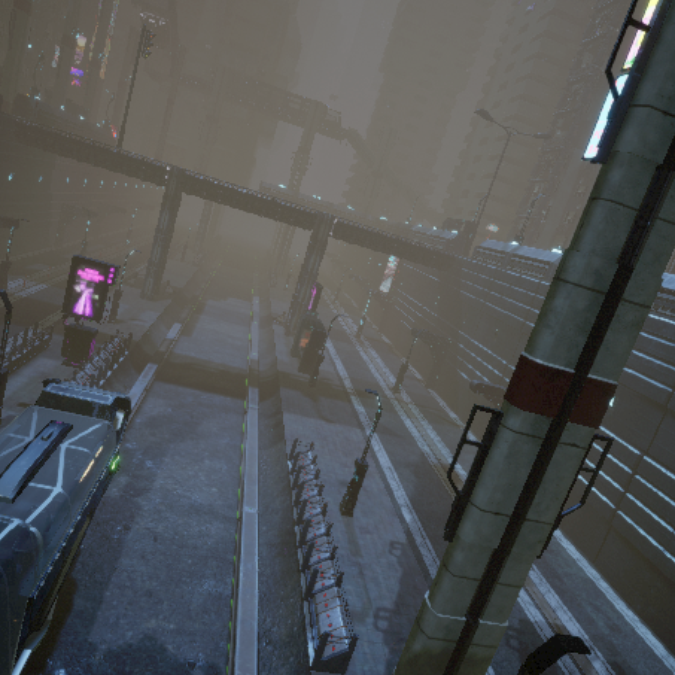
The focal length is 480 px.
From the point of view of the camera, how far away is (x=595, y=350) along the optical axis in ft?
33.8

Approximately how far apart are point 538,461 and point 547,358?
2.42 metres

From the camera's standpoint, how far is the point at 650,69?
9.08 meters

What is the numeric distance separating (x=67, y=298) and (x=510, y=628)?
24986mm

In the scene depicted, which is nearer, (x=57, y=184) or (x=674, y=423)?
(x=674, y=423)

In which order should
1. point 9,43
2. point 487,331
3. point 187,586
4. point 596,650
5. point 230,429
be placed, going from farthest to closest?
point 9,43 → point 487,331 → point 230,429 → point 596,650 → point 187,586

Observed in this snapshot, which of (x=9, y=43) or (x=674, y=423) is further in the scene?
(x=9, y=43)

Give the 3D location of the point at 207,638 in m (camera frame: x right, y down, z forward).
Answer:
(-3.92, 8.99, 14.71)

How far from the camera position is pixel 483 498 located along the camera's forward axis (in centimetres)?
1117

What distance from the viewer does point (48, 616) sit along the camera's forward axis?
11.9 metres

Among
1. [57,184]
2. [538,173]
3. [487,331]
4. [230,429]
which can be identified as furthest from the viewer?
[538,173]

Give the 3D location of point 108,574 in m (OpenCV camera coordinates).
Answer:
(-7.46, 7.62, 15.63)

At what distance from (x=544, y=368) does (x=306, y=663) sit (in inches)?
420

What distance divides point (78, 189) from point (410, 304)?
1602 inches

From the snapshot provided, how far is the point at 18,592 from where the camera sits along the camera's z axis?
10008 millimetres

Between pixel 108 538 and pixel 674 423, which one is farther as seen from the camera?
pixel 674 423

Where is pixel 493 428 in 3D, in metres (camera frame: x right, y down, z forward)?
(3.50, 2.01, 10.97)

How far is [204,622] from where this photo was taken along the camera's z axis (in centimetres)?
1519

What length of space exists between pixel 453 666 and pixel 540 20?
284 ft

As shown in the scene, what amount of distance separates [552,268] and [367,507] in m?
20.3

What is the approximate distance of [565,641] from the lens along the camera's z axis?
9.43 m

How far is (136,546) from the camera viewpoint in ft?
56.1

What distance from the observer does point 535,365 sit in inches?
410
